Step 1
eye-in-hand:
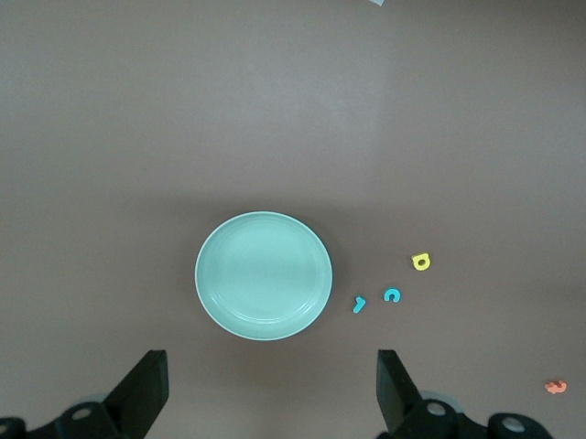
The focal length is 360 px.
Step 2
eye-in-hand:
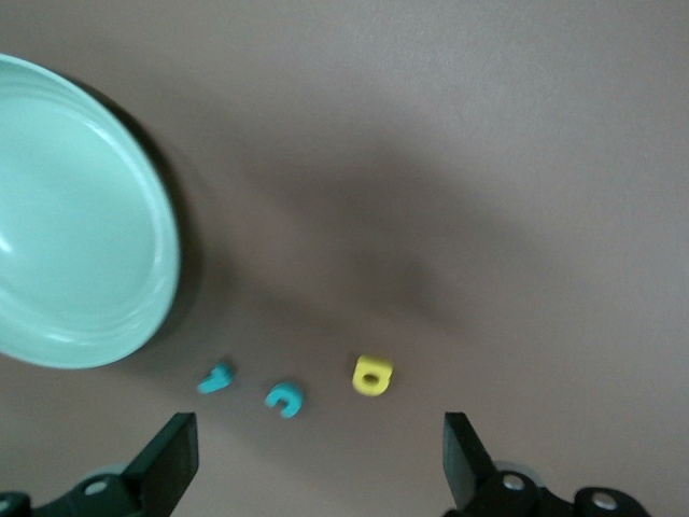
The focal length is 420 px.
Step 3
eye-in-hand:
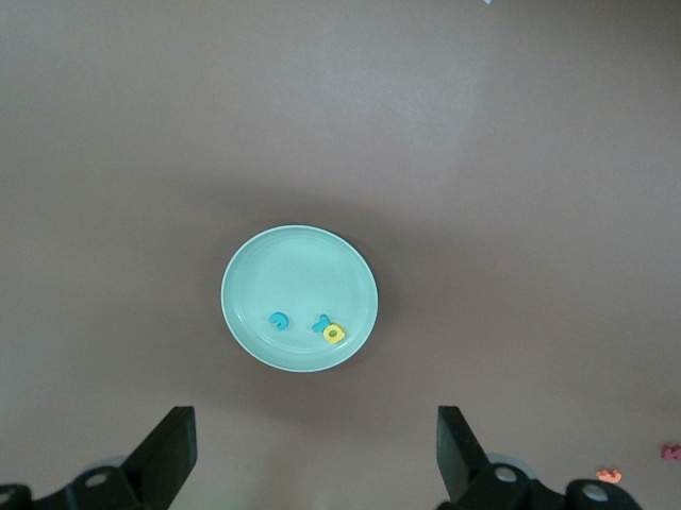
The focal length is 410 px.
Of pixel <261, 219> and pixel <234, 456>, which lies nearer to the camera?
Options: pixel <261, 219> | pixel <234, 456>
pixel <261, 219>

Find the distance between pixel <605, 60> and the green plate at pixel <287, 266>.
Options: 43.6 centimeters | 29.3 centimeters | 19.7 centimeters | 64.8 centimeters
43.6 centimeters

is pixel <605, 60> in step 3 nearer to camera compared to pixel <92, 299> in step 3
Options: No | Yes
Yes

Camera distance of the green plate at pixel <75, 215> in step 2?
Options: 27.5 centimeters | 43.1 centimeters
27.5 centimeters

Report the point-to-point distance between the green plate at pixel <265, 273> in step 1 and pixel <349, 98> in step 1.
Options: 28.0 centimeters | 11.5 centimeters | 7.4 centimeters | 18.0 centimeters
28.0 centimeters

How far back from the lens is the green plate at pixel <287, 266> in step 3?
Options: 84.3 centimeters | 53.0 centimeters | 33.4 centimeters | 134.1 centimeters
53.0 centimeters

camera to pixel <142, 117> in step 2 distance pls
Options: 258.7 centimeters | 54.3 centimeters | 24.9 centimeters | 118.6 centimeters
24.9 centimeters

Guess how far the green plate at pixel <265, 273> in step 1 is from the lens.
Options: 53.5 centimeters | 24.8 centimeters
53.5 centimeters

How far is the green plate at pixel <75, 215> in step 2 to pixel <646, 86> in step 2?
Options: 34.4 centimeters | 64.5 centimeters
34.4 centimeters

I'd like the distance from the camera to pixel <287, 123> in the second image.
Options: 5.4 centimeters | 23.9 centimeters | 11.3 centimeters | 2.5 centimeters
23.9 centimeters

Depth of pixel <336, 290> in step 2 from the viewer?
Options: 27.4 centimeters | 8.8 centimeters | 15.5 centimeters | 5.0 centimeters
27.4 centimeters

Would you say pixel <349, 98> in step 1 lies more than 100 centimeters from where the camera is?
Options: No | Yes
No

